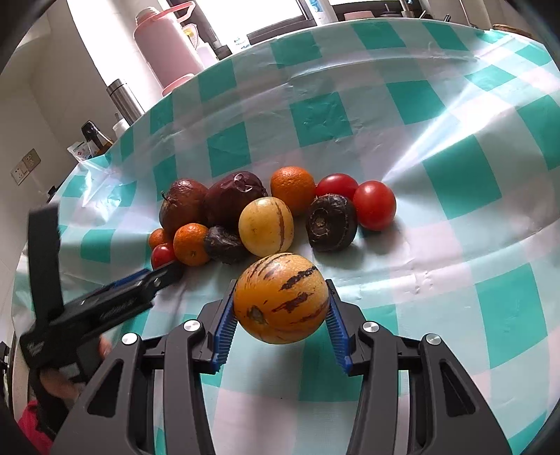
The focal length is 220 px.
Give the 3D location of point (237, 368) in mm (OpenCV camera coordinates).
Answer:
(-30, 93, 123)

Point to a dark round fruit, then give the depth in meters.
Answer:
(330, 222), 0.148 meters

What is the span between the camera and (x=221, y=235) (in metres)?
0.17

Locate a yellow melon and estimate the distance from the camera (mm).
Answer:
(266, 225), 150 mm

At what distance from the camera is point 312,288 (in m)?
0.09

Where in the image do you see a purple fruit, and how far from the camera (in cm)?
(235, 196), 17.8 cm

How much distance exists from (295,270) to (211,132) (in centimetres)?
23.0

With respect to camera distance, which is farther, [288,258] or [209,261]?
[209,261]

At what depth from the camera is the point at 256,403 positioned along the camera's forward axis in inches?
4.00

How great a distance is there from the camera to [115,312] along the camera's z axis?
0.11 m

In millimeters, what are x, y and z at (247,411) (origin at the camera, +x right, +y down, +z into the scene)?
(-22, 113, 99)

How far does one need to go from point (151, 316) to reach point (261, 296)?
0.17m

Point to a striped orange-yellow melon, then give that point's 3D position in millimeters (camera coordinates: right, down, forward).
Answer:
(281,297), at (0, 27, 85)

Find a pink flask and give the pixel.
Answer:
[168, 45]

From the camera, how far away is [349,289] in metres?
0.13

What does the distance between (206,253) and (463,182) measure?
23.3 cm

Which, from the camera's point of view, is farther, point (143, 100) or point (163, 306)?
point (143, 100)

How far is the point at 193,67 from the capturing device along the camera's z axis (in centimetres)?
40.0

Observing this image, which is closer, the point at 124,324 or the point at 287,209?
the point at 287,209

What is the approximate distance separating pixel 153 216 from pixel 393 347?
326 mm

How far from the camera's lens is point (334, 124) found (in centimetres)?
19.7

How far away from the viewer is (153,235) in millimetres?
222
